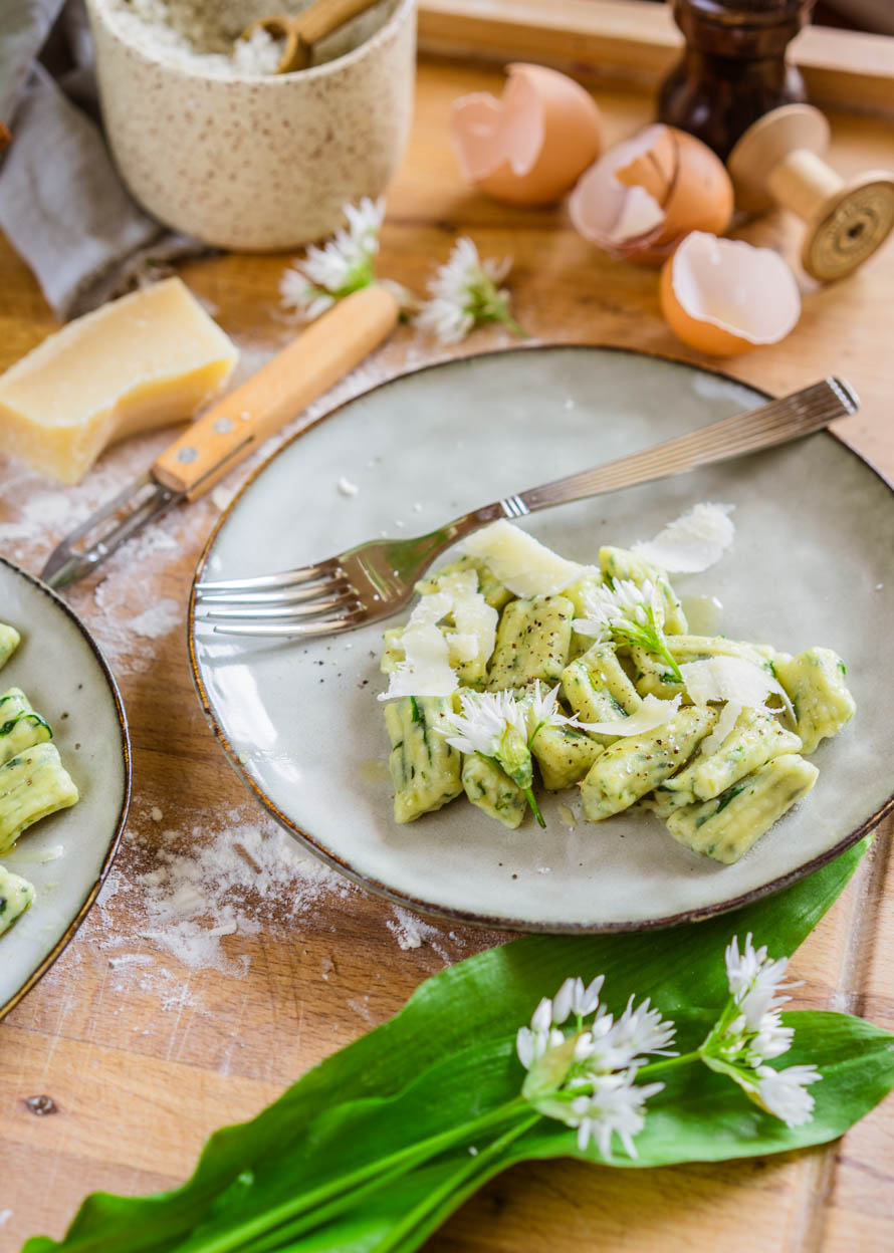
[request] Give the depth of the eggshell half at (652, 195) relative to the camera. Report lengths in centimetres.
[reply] 59 centimetres
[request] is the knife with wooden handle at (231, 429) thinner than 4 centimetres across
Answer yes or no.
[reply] Yes
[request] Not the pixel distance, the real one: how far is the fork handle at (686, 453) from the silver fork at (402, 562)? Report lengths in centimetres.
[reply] 9 centimetres
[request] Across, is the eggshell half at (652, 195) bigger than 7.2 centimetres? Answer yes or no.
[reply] No
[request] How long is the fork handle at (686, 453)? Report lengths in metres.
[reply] 0.12 metres
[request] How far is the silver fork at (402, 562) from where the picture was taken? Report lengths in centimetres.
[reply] 51 centimetres
